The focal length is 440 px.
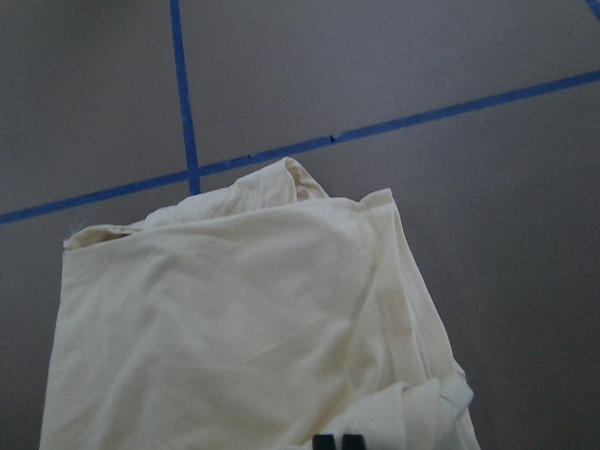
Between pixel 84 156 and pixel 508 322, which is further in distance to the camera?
pixel 84 156

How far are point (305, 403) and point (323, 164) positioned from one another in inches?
7.49

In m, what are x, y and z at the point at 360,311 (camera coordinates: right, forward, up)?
(0.044, 0.317, -0.063)

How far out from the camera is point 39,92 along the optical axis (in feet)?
1.508

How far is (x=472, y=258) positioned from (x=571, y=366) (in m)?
0.094

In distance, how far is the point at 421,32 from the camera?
1.381 feet

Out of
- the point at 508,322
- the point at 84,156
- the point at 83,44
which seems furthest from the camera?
the point at 83,44

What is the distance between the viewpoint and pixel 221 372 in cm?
31.4

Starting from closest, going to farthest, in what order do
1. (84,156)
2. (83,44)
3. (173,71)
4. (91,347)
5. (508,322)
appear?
(508,322) → (91,347) → (84,156) → (173,71) → (83,44)

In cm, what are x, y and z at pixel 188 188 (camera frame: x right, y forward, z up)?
(-9.8, 38.5, 3.2)

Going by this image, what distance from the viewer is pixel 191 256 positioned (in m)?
0.344

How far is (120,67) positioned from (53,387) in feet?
1.032

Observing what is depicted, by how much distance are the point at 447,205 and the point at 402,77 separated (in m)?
0.134

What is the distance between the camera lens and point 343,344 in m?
0.312

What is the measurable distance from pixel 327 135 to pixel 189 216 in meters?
0.139

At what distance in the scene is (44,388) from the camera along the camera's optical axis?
1.087ft

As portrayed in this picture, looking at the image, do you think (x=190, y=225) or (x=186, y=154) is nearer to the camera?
(x=190, y=225)

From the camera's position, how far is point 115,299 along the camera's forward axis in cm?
34.1

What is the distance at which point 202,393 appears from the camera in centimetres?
31.0

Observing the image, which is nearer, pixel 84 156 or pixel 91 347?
pixel 91 347

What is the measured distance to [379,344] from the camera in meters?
0.302

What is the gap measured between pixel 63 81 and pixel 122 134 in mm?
109

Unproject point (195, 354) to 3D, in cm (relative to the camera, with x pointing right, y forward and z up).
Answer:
(-7.5, 31.8, -9.4)
